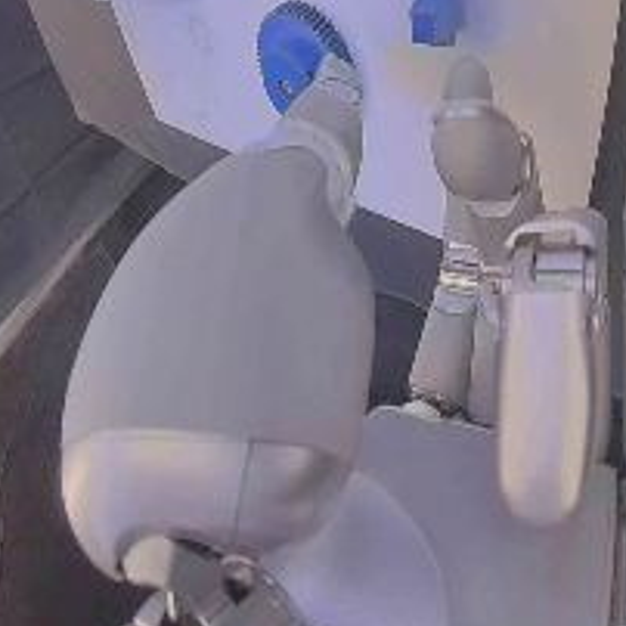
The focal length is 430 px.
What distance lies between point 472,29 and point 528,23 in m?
0.023

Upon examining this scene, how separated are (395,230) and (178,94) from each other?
21.5 centimetres

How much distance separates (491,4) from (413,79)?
49mm

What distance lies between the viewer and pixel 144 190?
136.8 cm

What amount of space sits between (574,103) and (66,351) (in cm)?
121.5

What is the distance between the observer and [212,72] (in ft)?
0.893

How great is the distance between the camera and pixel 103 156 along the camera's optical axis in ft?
4.372

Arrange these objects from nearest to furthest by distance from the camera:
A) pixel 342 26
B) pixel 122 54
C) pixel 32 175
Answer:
pixel 342 26 → pixel 122 54 → pixel 32 175

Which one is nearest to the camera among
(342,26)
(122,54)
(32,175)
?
(342,26)

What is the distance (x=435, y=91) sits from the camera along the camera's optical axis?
0.528ft

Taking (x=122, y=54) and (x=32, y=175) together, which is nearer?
(x=122, y=54)

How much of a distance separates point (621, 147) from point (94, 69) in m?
0.578

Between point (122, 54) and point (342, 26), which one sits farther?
point (122, 54)

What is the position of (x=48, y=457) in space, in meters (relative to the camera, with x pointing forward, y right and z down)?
(0.860, -0.590, 0.283)

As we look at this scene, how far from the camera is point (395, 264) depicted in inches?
10.91

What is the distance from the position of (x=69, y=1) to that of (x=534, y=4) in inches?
20.86

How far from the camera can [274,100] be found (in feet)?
0.689

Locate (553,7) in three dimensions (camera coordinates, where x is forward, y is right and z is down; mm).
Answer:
(106, 79, -79)

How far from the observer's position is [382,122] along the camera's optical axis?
7.67 inches

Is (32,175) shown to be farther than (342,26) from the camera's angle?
Yes

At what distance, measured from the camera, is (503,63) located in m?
0.132

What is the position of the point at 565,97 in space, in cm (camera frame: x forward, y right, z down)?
(12.3, 9.1, -6.0)

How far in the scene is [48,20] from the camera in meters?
0.519
